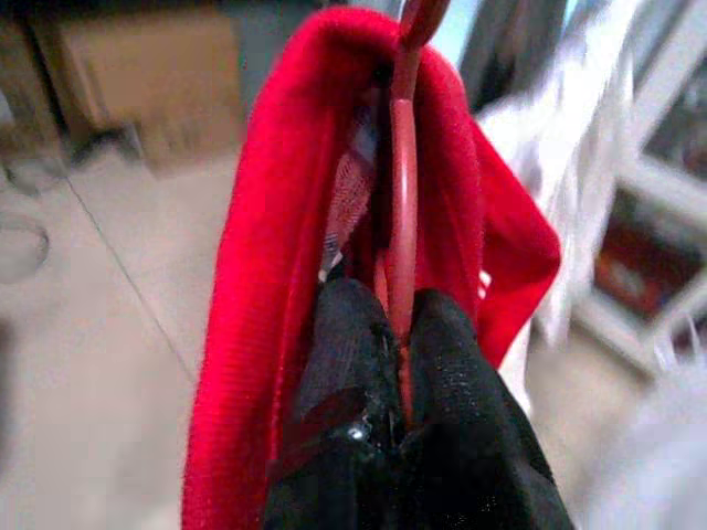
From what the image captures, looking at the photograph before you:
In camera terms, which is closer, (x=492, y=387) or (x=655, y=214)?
(x=492, y=387)

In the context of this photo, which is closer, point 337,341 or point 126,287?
point 337,341

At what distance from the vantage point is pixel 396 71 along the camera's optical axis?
8.8 centimetres

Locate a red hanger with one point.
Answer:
(400,210)

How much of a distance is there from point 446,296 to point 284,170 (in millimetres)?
43

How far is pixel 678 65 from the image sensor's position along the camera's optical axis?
0.812 metres

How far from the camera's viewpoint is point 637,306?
98.2 centimetres

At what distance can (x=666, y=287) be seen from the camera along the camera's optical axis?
941 millimetres

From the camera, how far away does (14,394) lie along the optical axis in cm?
87.0

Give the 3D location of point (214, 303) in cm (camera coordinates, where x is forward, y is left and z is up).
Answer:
(8.9, 2.8, -0.8)

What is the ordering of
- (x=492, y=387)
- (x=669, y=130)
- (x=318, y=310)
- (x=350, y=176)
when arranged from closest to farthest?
(x=492, y=387), (x=318, y=310), (x=350, y=176), (x=669, y=130)

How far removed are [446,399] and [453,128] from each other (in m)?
0.060

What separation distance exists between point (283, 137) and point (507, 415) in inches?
2.70

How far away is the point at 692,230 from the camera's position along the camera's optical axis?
89.3 centimetres

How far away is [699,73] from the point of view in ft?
2.682

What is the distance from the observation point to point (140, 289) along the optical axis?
1006 mm

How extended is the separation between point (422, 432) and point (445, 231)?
2.41 inches

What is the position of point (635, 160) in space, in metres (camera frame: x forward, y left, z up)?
(0.909, -0.582, 0.210)
